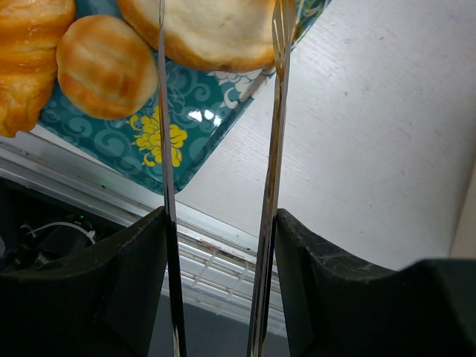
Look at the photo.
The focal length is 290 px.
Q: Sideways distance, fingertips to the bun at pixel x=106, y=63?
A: 9.1 cm to the left to line up with the bun at pixel x=106, y=63.
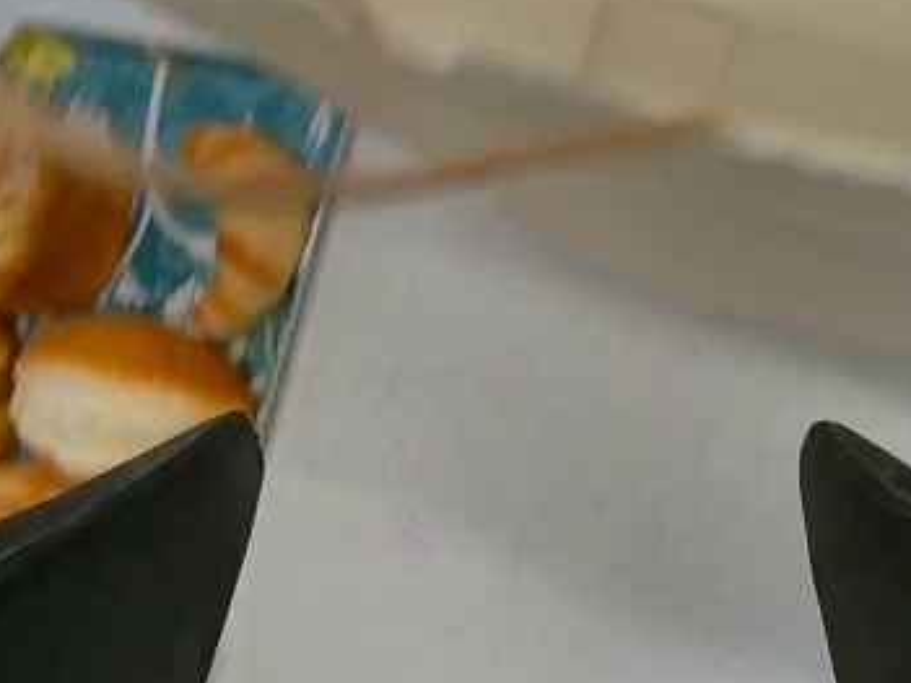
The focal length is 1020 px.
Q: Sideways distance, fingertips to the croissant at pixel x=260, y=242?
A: 15.1 cm to the left to line up with the croissant at pixel x=260, y=242.
